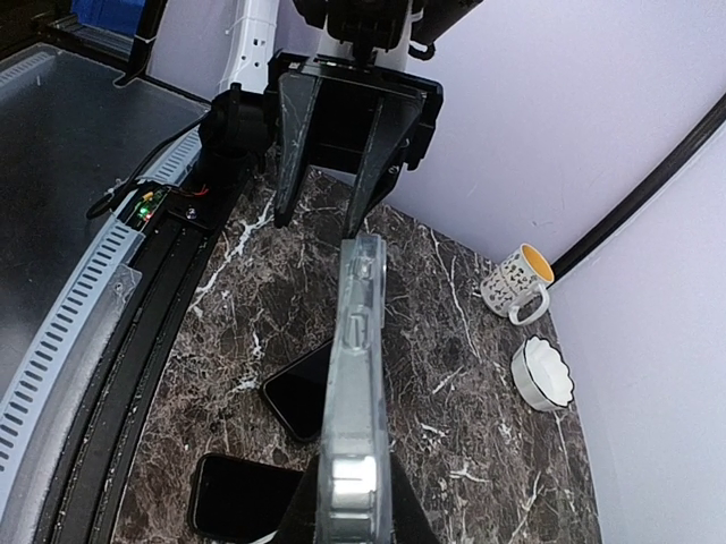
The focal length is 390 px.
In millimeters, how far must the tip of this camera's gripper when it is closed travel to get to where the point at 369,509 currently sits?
47

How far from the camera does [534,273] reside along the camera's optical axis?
60.2cm

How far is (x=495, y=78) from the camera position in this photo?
588 mm

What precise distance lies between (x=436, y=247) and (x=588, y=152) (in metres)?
0.383

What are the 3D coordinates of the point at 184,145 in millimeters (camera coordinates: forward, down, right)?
(531, -193, -255)

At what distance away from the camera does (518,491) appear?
446 millimetres

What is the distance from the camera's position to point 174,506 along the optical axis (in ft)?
0.842

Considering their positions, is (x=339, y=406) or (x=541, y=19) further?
(x=541, y=19)

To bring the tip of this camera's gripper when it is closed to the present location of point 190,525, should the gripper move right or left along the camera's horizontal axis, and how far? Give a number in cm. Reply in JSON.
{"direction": "left", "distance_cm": 13.1}

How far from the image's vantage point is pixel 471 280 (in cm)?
71.3

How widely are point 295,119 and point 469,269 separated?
616mm

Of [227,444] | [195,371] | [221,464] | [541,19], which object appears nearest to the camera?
[221,464]

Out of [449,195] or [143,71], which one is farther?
[449,195]

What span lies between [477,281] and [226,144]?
0.516 meters

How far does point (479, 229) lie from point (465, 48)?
40.0cm

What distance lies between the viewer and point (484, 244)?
2.806 ft

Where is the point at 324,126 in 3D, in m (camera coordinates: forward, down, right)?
(0.214, -0.085, -0.016)

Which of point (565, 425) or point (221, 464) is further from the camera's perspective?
point (565, 425)

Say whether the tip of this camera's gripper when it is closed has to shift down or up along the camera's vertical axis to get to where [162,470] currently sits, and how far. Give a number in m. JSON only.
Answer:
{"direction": "down", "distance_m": 0.114}

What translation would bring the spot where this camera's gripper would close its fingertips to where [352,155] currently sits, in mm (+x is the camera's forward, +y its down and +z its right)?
(132, -122, -1)

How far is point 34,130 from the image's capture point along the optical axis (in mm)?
389

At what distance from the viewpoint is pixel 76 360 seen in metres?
0.282

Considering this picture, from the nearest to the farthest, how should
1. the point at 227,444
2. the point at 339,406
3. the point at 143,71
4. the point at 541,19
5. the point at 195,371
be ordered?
1. the point at 339,406
2. the point at 227,444
3. the point at 195,371
4. the point at 541,19
5. the point at 143,71

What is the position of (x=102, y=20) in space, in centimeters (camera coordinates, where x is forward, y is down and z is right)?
(58.4, -53.5, -53.0)

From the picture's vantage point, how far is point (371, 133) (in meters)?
0.180

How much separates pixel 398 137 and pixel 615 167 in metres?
0.753

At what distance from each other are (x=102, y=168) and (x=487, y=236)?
756mm
